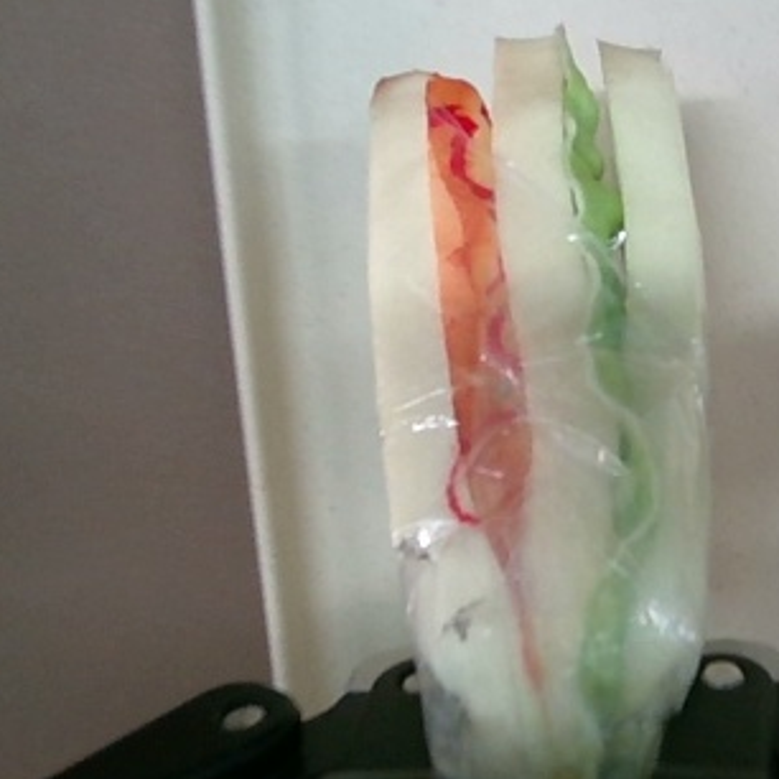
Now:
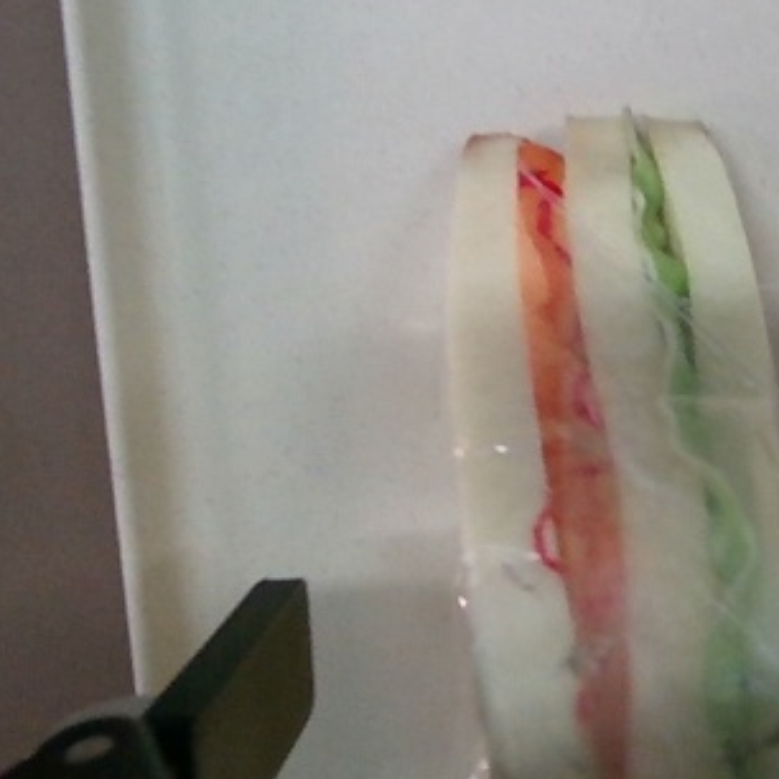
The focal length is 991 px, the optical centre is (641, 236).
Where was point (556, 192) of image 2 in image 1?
moved
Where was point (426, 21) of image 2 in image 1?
hidden
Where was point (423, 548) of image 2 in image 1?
hidden
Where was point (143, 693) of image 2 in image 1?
[278, 683]
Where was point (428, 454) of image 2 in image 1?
hidden
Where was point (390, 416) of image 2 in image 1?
hidden
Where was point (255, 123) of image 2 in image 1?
hidden
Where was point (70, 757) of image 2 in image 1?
on the gripper
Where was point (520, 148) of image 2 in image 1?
moved
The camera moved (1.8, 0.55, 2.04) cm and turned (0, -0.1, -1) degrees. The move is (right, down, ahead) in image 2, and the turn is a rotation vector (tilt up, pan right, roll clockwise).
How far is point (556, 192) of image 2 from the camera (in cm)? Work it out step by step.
In image 1: it moved, so can't triangulate
Depth by eye: about 16.5 cm
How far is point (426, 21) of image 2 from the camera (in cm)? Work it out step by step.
In image 1: hidden, so can't triangulate
Depth by eye: about 18.8 cm
